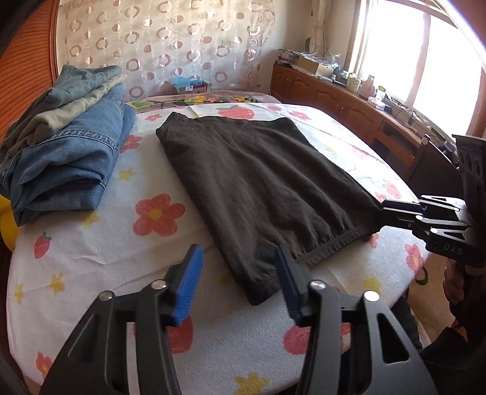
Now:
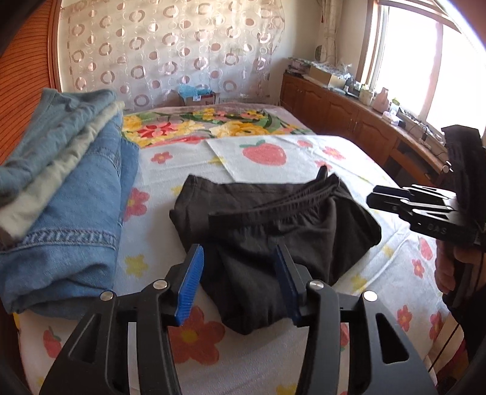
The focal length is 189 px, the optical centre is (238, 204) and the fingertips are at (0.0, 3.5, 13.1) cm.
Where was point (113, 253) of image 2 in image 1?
[112, 153]
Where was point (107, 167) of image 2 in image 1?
[115, 106]
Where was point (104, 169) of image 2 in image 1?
[113, 106]
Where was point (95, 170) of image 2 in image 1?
[107, 106]
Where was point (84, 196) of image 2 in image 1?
[99, 118]
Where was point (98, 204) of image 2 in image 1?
[108, 123]
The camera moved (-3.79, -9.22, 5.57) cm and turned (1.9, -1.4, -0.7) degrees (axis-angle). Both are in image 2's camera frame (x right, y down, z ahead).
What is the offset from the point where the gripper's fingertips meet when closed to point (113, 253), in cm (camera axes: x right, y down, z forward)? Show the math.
Same point in image 1: (112, 153)
Lens distortion: too large to triangulate
Depth ≈ 12.3 cm
Right of the camera ≈ -9.9 cm
Down from the camera ≈ 3.9 cm
Offset = (right, down, depth) - fingertips = (-9.9, 3.9, 12.3) - (0.0, 3.5, 13.1) = (-9.9, 0.4, -0.8) cm
Between the fingers? no
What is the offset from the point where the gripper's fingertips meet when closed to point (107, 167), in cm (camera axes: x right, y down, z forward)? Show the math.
Same point in image 1: (115, 106)
Lens distortion: too large to triangulate
Depth ≈ 13.9 cm
Right of the camera ≈ -11.8 cm
Down from the camera ≈ -3.4 cm
Offset = (right, down, depth) - fingertips = (-11.8, -3.4, 13.9) - (0.0, 3.5, 13.1) = (-11.8, -6.9, 0.8) cm
Between the fingers? no
